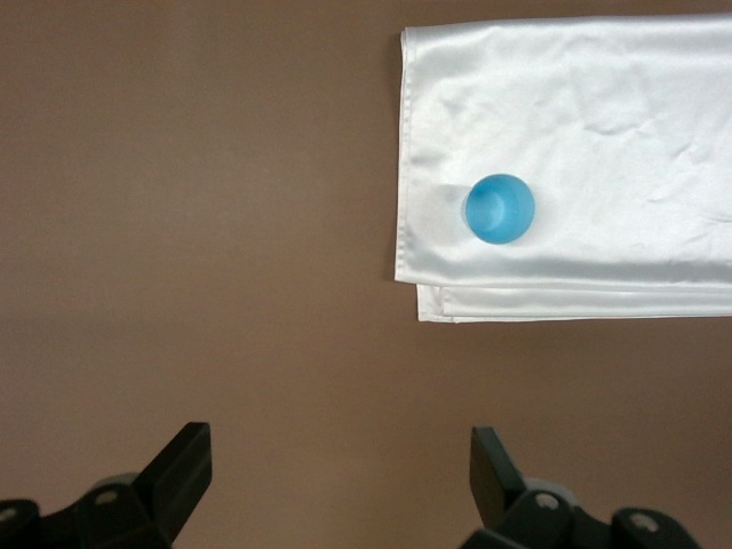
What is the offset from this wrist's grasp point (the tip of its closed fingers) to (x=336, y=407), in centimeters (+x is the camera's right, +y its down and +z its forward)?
(-3.4, 11.1, 43.3)

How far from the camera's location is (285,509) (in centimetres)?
61.9

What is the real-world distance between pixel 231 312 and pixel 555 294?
0.419 meters

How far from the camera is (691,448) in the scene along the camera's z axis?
58.5cm

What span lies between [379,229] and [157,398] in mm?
382

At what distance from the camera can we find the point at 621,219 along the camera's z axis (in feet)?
1.801

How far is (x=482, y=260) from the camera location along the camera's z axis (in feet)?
1.831

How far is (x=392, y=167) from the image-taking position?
556mm

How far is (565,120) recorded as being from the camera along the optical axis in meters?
0.538

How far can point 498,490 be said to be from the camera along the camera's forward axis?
0.385ft

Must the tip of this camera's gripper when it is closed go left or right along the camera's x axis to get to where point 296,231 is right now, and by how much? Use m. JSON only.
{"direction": "left", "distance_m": 0.083}

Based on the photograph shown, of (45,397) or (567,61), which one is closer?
(567,61)

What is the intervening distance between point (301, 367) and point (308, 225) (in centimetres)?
18.8

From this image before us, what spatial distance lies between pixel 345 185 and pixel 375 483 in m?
0.404

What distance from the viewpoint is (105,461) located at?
62.0cm

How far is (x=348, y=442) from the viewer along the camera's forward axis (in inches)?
23.72

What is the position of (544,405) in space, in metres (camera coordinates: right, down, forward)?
(0.233, 0.167, 0.585)

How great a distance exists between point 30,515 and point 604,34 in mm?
648

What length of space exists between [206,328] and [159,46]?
362mm

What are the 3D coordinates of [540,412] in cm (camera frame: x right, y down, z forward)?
(22.7, 17.7, 58.7)

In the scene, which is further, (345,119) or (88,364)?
(88,364)

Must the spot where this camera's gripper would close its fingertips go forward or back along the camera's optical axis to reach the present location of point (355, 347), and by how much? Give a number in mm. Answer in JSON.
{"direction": "forward", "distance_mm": 422}

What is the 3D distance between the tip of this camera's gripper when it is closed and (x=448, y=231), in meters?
0.427

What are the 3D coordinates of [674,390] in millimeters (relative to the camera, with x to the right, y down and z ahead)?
(399, 146, 576)

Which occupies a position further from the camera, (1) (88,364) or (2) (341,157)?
(1) (88,364)
